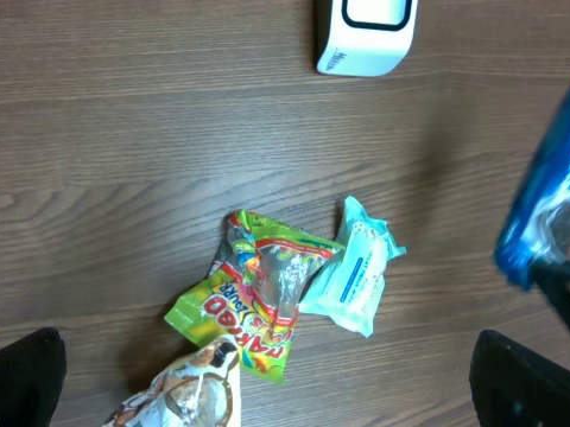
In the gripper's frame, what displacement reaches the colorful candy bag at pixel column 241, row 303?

left by 2.1 cm, down by 16.5 cm and forward by 22.2 cm

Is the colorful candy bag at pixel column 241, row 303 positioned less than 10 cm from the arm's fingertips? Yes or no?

no

